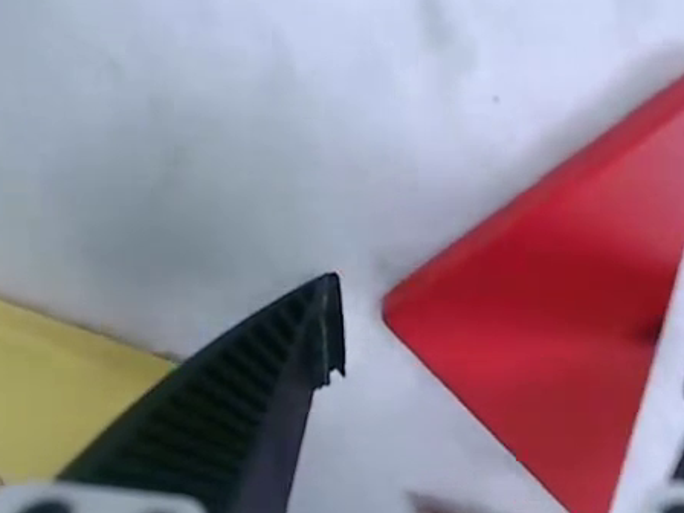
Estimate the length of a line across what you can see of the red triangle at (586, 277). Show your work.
Real span ≈ 3.7 cm
Opposite edges: (458, 240), (668, 301)
Span in pixels = √((668 − 458)² + (301 − 240)²) = 219 px
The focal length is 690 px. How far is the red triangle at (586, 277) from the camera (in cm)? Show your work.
Distance = focal length × real span / span in pixels = 690 × 3.7 / 219 = 11.7 cm
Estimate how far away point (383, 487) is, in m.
0.149
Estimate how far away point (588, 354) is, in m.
0.123
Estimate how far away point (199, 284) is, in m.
0.130
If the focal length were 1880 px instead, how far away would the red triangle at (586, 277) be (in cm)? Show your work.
Distance = focal length × real span / span in pixels = 1880 × 3.7 / 219 = 31.8 cm
